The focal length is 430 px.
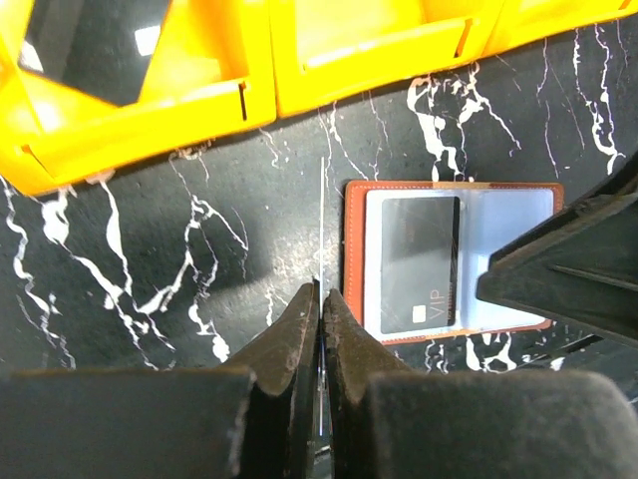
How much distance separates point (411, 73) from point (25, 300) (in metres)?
0.234

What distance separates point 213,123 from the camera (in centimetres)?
20.2

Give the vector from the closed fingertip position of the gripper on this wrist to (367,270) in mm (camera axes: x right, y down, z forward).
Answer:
(29, 0, 111)

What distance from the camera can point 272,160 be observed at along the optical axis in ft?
0.808

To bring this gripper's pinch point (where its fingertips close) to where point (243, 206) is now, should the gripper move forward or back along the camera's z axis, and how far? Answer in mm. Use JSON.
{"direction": "forward", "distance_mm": 96}

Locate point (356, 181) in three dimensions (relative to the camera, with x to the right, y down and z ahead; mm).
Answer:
(23, -35, 259)

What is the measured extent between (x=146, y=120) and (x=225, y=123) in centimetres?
3.5

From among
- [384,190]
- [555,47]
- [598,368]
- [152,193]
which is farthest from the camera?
[598,368]

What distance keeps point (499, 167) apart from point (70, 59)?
0.843 ft

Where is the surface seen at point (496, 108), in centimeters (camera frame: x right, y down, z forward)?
(11.7, -8.6, 28.0)

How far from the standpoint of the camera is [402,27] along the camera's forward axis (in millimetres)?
252

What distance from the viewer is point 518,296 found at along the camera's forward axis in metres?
0.199

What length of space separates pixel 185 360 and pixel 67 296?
7.2 centimetres

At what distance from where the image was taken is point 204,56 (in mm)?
226

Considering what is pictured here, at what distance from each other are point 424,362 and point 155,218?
0.641ft

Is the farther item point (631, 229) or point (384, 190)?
point (384, 190)

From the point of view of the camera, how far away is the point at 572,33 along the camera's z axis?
289 mm

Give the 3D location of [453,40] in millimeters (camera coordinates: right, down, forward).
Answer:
(70, -103, 222)

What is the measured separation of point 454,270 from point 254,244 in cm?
12.9

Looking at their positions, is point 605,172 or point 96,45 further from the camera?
point 605,172

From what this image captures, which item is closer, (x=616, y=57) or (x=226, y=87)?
(x=226, y=87)

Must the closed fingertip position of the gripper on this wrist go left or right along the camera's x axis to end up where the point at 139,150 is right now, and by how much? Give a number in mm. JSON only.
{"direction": "left", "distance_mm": 83}

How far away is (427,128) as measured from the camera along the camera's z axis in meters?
0.269

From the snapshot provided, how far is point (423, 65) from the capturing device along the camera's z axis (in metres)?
0.227

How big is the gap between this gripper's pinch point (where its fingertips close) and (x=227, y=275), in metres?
0.113

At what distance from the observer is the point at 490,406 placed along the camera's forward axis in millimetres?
32

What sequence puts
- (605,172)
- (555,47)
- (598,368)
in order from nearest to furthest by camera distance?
(555,47), (605,172), (598,368)
